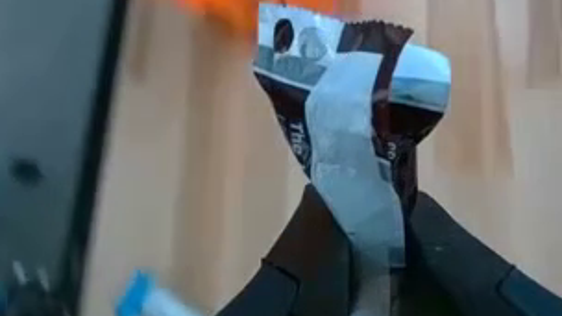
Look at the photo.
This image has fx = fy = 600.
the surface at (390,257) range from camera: 3in
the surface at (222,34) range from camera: 17in
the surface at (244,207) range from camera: 15in
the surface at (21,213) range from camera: 61in
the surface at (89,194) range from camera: 17in
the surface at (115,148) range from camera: 17in
